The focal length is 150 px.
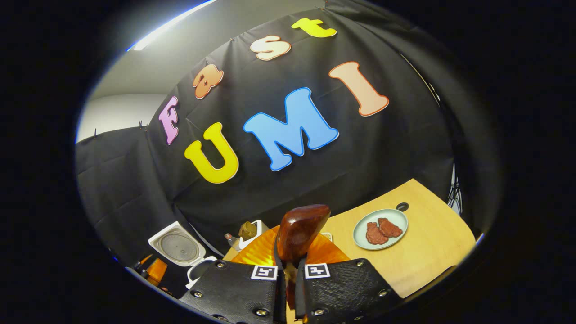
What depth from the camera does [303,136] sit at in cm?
60.6

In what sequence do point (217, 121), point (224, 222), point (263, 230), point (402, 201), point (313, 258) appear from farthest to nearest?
point (224, 222)
point (217, 121)
point (263, 230)
point (402, 201)
point (313, 258)

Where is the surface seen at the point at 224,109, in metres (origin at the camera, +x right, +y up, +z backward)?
(-0.336, 0.326, -0.644)

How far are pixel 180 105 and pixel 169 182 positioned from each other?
1.942ft

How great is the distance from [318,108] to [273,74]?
0.969ft

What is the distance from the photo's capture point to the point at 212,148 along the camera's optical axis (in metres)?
0.706

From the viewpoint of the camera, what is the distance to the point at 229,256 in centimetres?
66.4

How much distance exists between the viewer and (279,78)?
557 millimetres

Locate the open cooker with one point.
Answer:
[177,247]

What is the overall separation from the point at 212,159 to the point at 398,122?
96.3cm

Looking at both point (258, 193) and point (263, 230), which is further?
point (258, 193)

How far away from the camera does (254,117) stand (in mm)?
627

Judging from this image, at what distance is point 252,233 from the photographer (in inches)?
21.62

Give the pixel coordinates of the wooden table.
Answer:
(432, 252)

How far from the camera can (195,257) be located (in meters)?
0.488

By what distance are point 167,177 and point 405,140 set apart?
1392mm

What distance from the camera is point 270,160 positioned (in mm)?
666

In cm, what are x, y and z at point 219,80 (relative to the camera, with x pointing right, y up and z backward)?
(-39.4, 54.3, -60.9)
